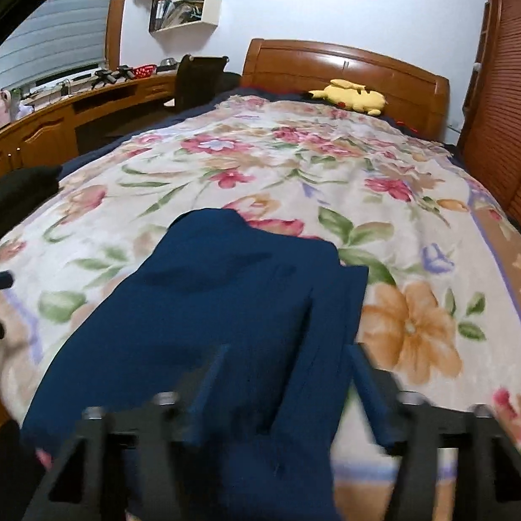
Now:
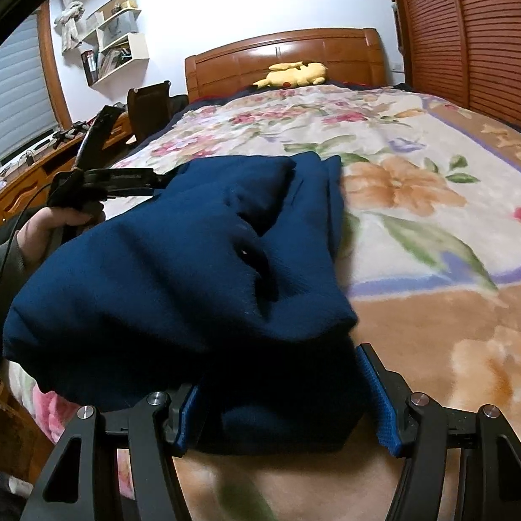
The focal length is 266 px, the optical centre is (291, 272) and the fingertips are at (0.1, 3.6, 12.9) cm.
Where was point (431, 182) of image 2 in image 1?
[441, 333]
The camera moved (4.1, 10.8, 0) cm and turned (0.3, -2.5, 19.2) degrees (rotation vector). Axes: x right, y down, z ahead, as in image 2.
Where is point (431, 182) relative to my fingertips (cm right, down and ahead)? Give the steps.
Match in image 1: (441, 333)
Lens distortion: too large to triangulate
Depth ≈ 24.8 cm
Right of the camera ≈ 15.2 cm
Down from the camera ≈ -9.8 cm
From the fingertips = (right, down, depth) - fingertips = (15.2, -9.8, 24.8) - (0.1, 3.6, 12.9) = (15.1, -13.4, 11.9) cm
Would the fingertips close on that exact spot? no
